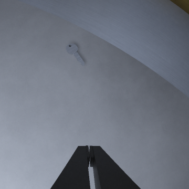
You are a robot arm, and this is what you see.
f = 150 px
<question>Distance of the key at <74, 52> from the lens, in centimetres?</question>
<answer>It's about 24.0 cm away.</answer>
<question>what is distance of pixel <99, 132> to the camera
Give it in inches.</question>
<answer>Close to 8.6 in.</answer>
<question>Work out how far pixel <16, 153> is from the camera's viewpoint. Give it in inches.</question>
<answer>It's about 7.3 in away.</answer>
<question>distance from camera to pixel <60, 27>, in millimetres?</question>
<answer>Somewhere near 251 mm.</answer>
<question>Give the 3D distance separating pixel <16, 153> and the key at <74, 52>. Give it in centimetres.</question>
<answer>Looks like 17.8 cm.</answer>
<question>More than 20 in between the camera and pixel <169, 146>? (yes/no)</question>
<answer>no</answer>
